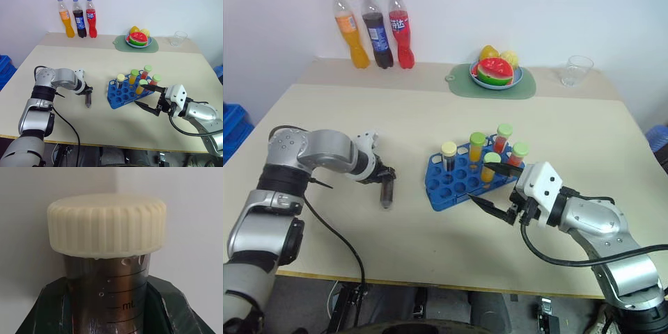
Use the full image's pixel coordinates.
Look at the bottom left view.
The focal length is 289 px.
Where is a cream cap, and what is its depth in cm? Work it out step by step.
Position in the image: (107, 226)
Edge pixels: (48, 228), (165, 223)
Apparent span = √((165 - 48)² + (228 - 223)²) = 117 px
True span ≈ 3.1 cm
Distance = focal length × true span / apparent span = 289 × 3.1 / 117 = 7.7 cm
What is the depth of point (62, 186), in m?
0.091
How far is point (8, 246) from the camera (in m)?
0.094
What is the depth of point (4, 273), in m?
0.097
